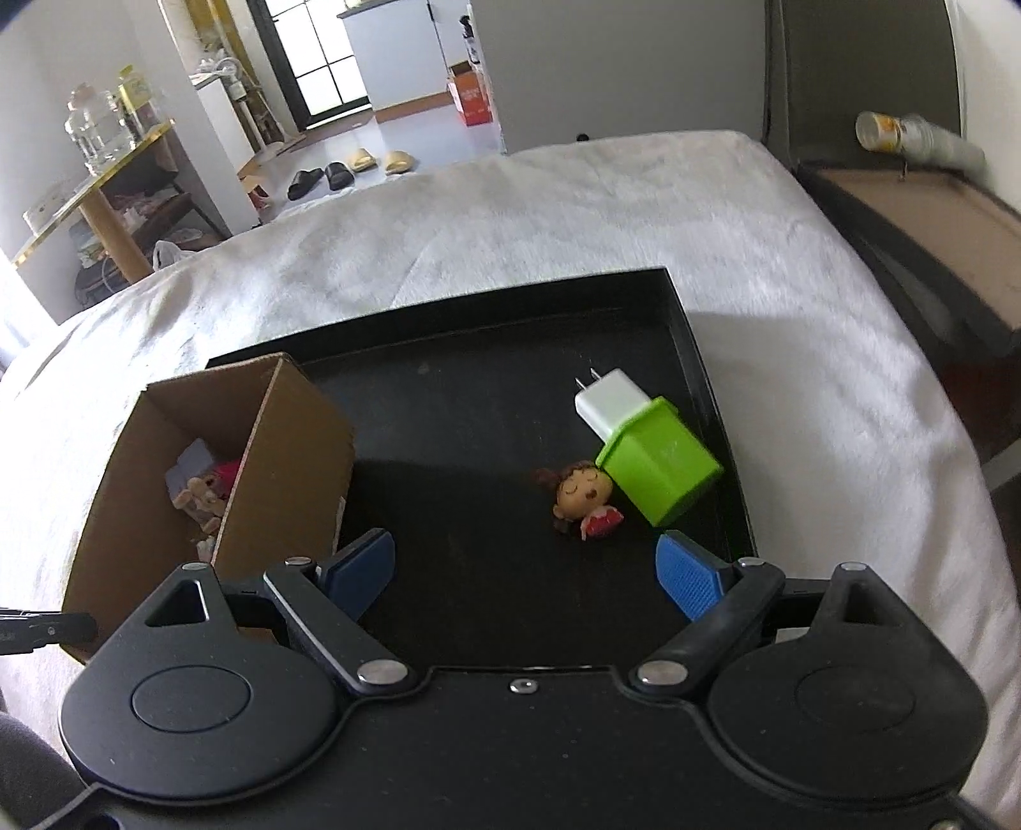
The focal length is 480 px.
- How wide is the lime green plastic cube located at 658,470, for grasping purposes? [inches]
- Around 2.1 in, I'd say.
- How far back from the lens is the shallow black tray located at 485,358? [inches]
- Around 13.6 in.
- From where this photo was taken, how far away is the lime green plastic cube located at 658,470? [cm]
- 22.3 cm or so.
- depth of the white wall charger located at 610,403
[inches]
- Estimated at 11.1 in.
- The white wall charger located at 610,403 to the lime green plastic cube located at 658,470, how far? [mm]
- I'd say 69 mm.
